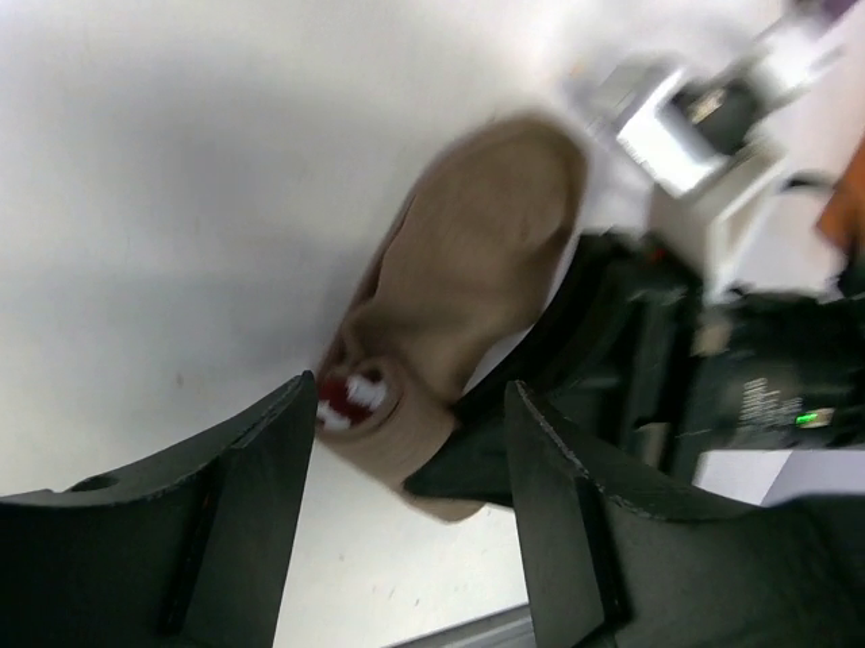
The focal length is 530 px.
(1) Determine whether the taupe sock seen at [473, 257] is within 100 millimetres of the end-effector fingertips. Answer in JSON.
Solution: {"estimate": true}
